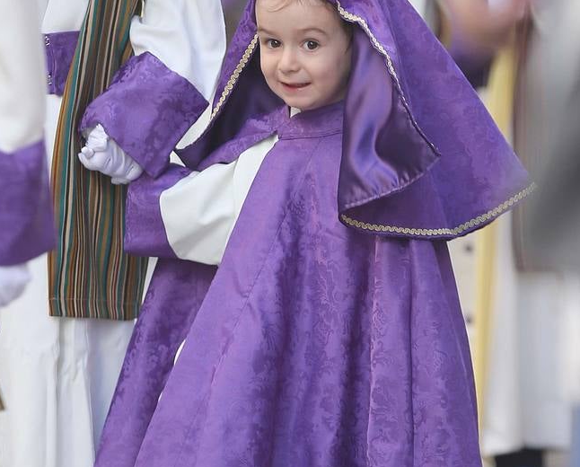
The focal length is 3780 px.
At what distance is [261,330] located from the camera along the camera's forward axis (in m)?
7.69

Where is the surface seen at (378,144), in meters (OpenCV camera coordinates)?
(0.18, -0.18, 7.76)

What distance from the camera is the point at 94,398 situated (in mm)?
8663

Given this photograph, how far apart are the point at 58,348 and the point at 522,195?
3.63 ft

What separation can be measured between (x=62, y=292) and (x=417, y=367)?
1.06 m

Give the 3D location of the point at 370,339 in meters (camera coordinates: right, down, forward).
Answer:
(0.17, 0.22, 7.79)

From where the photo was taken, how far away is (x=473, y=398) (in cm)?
793

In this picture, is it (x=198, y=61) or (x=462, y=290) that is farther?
(x=462, y=290)

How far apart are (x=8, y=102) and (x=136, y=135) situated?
2.73 meters

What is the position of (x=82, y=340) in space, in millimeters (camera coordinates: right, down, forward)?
(-468, 242, 8525)

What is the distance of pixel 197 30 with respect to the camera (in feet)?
28.8

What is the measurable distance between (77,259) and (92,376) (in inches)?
12.9

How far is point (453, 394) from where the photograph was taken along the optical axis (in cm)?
768

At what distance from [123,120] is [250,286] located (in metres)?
0.68

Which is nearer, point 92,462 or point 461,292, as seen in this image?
point 92,462

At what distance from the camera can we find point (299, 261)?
790 centimetres

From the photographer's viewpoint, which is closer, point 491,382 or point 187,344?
point 187,344

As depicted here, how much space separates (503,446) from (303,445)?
6.09 meters

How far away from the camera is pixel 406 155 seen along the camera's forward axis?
7.79m

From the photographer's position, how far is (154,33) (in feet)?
28.2

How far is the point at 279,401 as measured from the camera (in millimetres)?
7753
